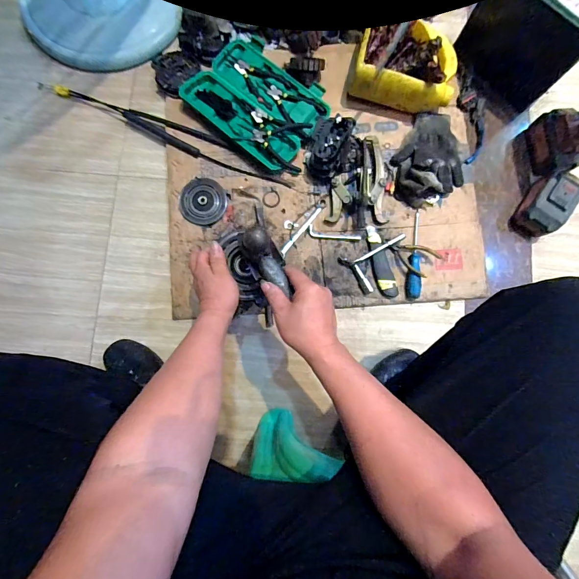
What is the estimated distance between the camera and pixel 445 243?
0.738 metres

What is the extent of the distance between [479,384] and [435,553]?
165mm

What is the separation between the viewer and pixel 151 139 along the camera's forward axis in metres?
0.769

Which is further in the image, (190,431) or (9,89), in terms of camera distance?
(9,89)

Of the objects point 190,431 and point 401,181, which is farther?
point 401,181

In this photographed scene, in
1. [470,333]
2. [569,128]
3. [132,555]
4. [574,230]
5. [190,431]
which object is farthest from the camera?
[574,230]

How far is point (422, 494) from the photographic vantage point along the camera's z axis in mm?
297

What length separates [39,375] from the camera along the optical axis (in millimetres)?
330

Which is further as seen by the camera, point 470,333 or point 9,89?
point 9,89

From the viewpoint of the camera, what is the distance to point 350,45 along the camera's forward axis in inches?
29.46

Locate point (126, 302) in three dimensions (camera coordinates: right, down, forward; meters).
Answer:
(-0.363, 0.030, 0.736)

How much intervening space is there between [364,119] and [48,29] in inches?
31.53

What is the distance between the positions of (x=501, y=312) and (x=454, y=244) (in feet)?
1.373

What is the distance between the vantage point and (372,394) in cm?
35.8

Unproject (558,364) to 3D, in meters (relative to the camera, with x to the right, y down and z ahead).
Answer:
(0.273, 0.076, 0.336)

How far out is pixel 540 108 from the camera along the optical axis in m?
0.806

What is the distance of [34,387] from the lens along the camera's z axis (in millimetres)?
325

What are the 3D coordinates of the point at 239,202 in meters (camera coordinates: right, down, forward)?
(-0.114, -0.199, 0.758)

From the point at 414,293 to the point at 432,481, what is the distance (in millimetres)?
456

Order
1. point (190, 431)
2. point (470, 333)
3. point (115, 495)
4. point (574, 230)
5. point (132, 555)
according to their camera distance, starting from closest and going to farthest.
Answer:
1. point (132, 555)
2. point (115, 495)
3. point (190, 431)
4. point (470, 333)
5. point (574, 230)

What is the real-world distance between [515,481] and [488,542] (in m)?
0.091

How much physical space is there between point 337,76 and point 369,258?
43.0 centimetres

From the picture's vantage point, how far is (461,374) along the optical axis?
0.372m
